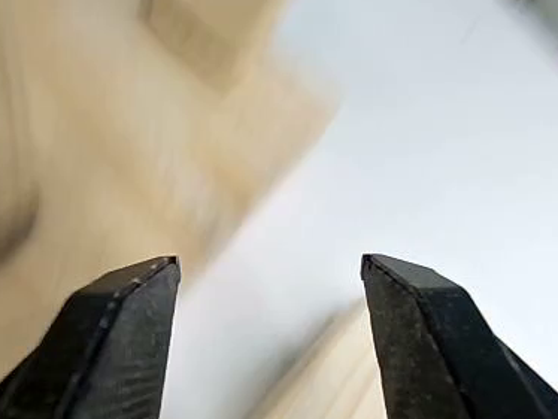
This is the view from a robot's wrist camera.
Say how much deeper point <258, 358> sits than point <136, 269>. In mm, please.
The range offset of point <258, 358> beyond point <136, 269> is 58 mm.
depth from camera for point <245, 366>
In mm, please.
The depth at point <245, 366> is 143 mm.
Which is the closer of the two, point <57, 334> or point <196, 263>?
For point <57, 334> versus point <196, 263>, closer to the camera is point <57, 334>.
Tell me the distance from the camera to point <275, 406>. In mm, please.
Point <275, 406> sits 139 mm from the camera.
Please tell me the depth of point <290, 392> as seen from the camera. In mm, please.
From the viewpoint of this photo, point <290, 392> is 144 mm away.
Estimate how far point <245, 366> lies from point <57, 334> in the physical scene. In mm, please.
Measured point to point, point <57, 334> and point <245, 366> are 90 mm apart.
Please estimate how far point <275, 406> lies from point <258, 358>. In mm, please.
The estimated distance from point <258, 358> to point <275, 406> is 16 mm.
